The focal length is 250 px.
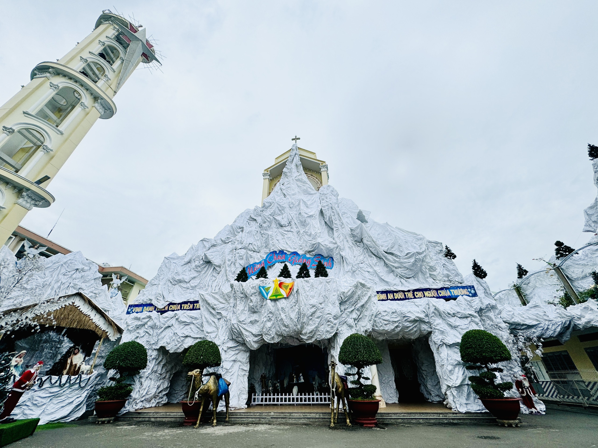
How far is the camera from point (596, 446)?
5574 mm

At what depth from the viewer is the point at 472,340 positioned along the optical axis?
9.40m

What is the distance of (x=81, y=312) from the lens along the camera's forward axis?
11992mm

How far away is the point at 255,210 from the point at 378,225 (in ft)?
32.8

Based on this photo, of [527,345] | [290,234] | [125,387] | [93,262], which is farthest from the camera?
[93,262]

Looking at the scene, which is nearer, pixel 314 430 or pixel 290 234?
pixel 314 430

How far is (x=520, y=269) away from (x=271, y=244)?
67.2 ft

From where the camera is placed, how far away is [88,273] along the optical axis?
20.8 metres

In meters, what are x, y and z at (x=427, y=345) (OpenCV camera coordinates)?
(7.59, 7.19, 14.64)

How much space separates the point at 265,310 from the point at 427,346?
990 centimetres

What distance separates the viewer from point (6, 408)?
6.69 metres

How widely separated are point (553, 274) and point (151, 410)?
29.8 metres

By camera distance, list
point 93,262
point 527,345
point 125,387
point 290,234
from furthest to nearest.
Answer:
point 93,262 → point 290,234 → point 527,345 → point 125,387

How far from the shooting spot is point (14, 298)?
13.2m

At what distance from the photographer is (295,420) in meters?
9.48

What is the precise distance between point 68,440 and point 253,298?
7.47 metres

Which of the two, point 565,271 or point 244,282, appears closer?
point 244,282

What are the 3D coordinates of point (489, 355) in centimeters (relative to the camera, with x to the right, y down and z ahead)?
(674, 465, 876)

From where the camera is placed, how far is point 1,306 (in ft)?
30.6

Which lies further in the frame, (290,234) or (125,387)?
(290,234)

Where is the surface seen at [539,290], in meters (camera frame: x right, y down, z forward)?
(21.40, 5.91, 22.05)

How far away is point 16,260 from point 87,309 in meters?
8.62

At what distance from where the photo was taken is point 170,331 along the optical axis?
13883 millimetres
